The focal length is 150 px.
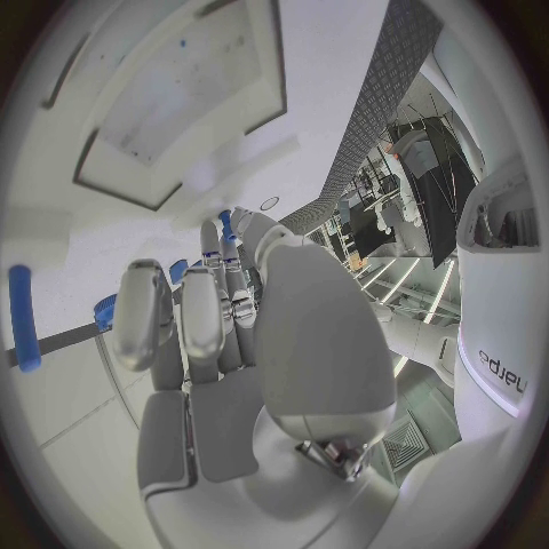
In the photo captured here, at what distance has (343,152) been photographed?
0.14 metres

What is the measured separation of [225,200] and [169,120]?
3.13 inches

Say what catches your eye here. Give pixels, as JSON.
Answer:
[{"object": "loose blue peg", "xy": [23, 319]}]

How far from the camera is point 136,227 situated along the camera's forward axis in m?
0.08

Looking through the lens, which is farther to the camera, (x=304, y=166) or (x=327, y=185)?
(x=327, y=185)

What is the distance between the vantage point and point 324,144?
109 mm

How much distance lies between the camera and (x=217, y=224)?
0.14 meters

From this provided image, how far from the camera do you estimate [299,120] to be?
0.07m

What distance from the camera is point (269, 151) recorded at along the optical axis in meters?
0.09

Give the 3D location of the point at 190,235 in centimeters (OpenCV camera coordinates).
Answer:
(-7.2, -2.8, 12.9)

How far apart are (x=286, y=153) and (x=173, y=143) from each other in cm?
8.3

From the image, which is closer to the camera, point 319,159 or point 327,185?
point 319,159

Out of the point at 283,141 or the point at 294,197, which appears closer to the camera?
the point at 283,141

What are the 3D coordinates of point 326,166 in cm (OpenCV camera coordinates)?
(6.5, -9.7, 15.0)

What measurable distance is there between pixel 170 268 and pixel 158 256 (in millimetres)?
33

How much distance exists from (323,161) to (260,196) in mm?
73

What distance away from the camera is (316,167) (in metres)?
0.14

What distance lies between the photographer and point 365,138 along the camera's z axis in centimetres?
12.5
